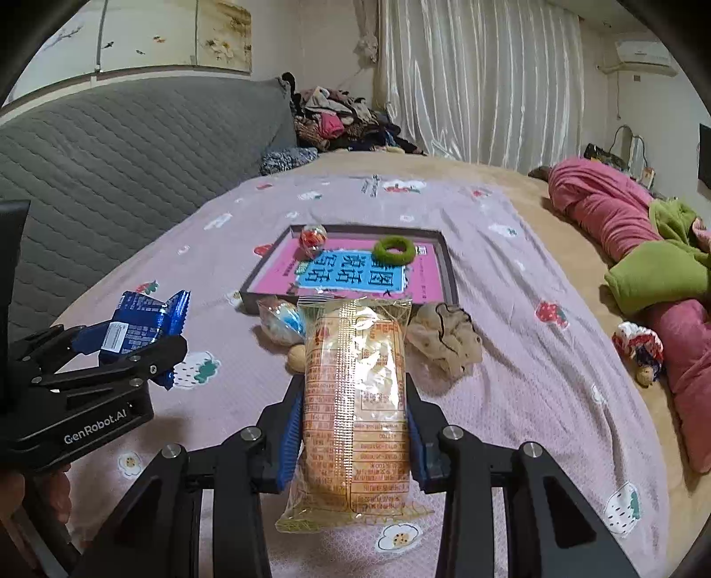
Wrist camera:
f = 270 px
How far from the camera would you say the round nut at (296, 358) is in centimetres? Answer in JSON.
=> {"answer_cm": 28.5}
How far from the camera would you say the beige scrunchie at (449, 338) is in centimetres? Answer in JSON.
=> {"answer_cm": 26.3}
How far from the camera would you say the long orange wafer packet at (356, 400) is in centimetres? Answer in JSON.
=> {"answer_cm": 9.2}
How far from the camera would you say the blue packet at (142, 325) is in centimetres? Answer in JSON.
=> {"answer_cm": 14.0}
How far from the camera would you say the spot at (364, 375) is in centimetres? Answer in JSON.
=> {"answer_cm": 9.8}
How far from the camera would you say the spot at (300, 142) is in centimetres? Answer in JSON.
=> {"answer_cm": 158.0}
